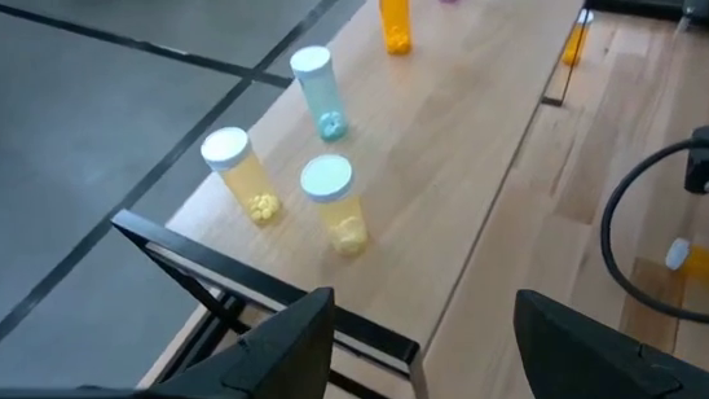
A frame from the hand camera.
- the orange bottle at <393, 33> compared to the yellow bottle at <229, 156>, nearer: the yellow bottle
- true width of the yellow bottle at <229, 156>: 22 mm
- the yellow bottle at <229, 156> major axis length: 67 mm
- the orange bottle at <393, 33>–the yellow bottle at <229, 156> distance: 195 mm
